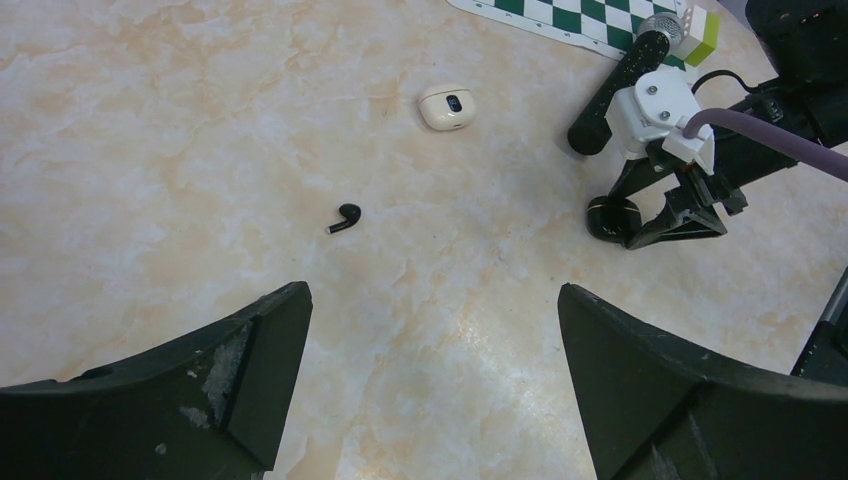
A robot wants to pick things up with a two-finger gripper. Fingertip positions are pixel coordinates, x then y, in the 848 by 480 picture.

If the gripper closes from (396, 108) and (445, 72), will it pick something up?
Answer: No

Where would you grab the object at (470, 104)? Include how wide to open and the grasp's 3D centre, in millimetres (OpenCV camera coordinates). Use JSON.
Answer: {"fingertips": [[413, 135], [476, 94]], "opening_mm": 88, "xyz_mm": [15, -122, 417]}

